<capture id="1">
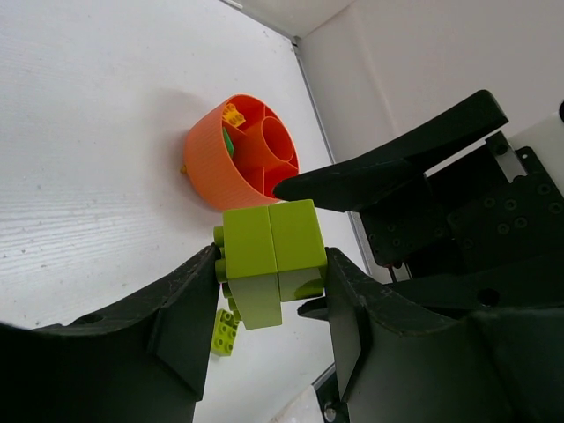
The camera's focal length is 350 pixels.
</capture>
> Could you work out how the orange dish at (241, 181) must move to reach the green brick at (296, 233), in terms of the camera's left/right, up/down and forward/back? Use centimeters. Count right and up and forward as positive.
(+5.4, -4.8, -26.6)
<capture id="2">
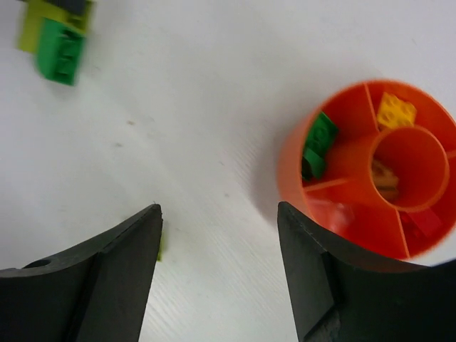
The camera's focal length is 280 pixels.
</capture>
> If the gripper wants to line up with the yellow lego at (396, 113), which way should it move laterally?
right
